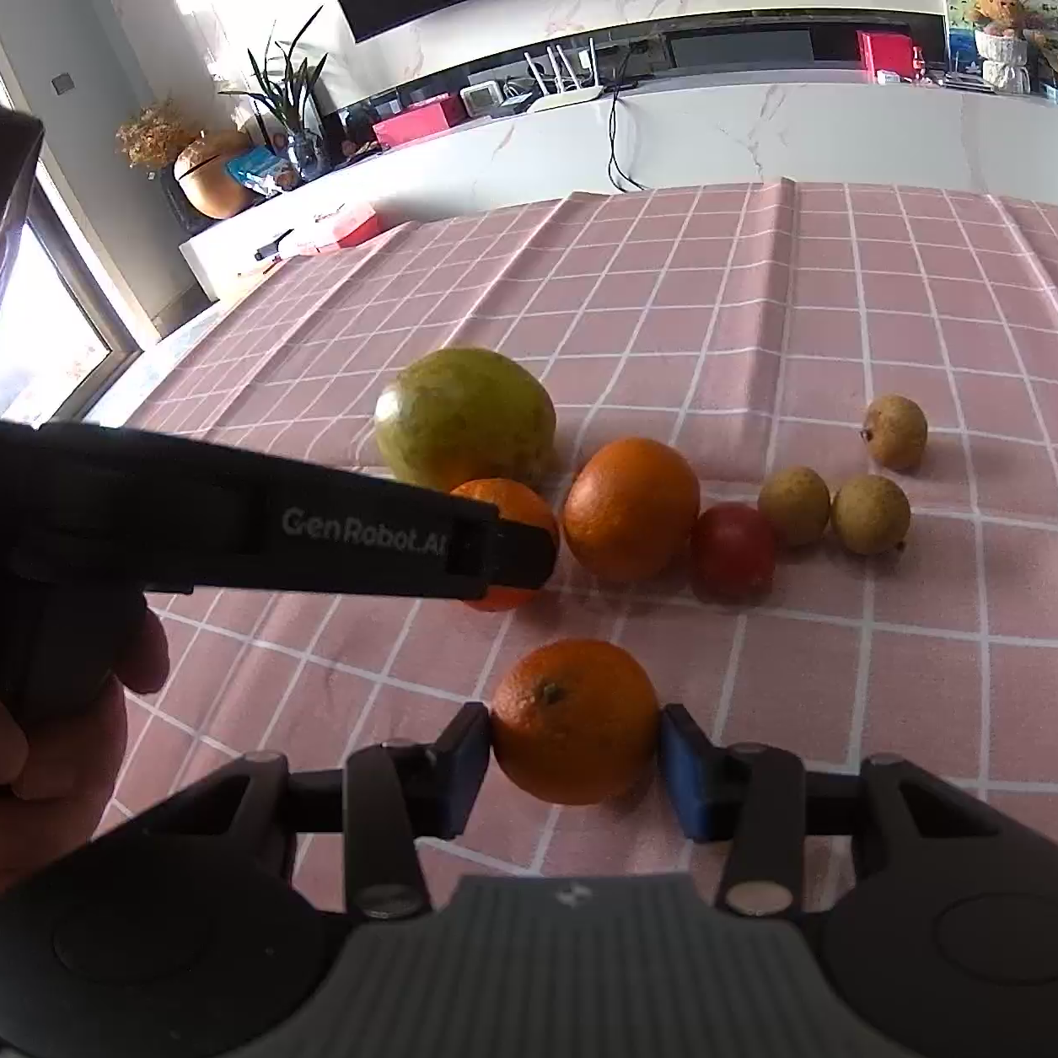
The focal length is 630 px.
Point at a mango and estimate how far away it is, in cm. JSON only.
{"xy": [465, 420], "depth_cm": 20.8}
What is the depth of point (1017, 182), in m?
1.045
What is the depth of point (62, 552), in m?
0.064
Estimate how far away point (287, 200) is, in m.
1.665
